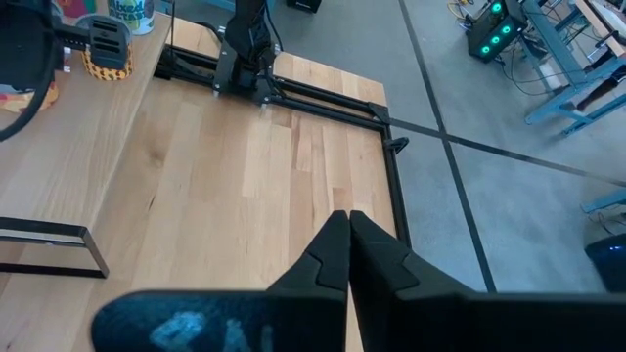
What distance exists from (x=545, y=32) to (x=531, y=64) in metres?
0.462

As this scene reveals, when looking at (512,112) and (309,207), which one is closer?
(309,207)

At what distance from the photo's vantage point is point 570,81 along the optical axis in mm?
2802

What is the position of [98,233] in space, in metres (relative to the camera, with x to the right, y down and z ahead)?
(-0.320, 0.088, 0.472)

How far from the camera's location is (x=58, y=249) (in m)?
0.442

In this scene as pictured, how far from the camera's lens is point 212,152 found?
2.017 ft

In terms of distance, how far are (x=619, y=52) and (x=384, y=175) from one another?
2.883 metres

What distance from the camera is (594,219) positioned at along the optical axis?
267.2 centimetres

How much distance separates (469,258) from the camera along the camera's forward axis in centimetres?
191.0

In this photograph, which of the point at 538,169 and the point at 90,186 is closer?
the point at 90,186

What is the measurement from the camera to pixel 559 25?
134.17 inches

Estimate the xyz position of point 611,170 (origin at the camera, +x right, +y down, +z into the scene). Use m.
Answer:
(3.098, -0.042, 3.238)

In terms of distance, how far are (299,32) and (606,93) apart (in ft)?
10.622

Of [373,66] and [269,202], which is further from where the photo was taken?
[373,66]

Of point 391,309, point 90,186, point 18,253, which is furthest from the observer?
point 18,253

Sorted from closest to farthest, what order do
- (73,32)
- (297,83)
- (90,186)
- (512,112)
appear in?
(73,32) → (90,186) → (297,83) → (512,112)

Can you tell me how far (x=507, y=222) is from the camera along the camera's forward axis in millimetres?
2217

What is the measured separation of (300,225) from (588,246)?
9.339ft

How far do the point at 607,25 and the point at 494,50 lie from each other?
880 mm

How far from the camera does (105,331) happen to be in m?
0.035

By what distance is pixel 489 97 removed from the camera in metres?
3.021

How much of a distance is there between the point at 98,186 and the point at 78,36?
16.0cm

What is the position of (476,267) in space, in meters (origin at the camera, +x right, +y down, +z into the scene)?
(0.997, 0.560, 1.900)
